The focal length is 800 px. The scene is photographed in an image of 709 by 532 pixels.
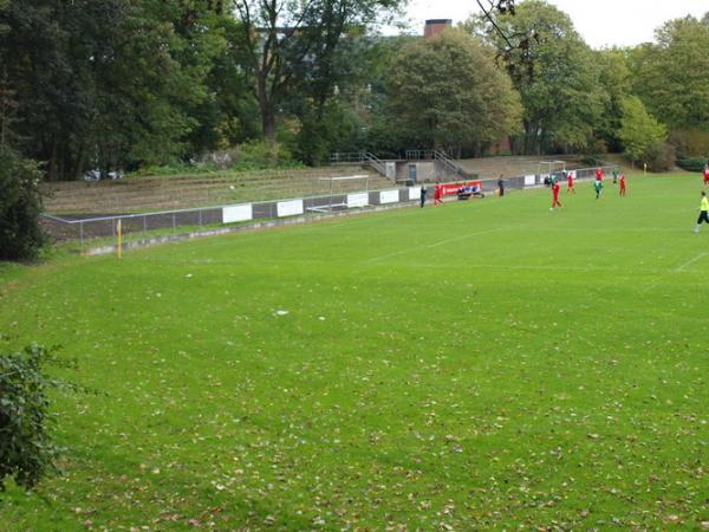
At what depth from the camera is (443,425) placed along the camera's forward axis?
12.6 m

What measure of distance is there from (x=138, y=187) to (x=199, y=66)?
10.9 meters

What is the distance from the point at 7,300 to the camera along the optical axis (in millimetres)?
22703

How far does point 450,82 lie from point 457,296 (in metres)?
60.4

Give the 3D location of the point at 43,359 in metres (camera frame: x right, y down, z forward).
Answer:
(-2.63, 0.79, 6.79)

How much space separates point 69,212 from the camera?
42625 millimetres

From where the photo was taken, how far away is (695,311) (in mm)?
18391

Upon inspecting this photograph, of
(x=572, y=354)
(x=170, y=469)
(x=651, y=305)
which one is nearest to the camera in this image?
(x=170, y=469)

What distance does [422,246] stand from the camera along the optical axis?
3300 cm

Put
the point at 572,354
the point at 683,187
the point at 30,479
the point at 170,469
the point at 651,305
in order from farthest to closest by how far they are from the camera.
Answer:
the point at 683,187, the point at 651,305, the point at 572,354, the point at 170,469, the point at 30,479

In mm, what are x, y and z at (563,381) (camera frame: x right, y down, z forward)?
(3710, 2049, 14281)

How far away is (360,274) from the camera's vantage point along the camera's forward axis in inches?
1001

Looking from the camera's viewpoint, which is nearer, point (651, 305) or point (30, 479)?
point (30, 479)

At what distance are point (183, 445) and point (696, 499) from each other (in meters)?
7.22

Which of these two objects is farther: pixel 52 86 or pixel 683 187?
pixel 683 187

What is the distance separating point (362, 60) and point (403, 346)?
60.7 m

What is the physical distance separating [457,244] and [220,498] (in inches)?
939

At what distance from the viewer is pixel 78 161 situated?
51781 millimetres

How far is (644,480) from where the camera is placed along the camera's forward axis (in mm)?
10445

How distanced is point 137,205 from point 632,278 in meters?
31.8

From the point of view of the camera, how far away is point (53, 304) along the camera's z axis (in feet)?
72.3

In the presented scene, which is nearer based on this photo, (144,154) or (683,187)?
(144,154)

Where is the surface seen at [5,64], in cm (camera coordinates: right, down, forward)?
(-1789, -1032, 4112)
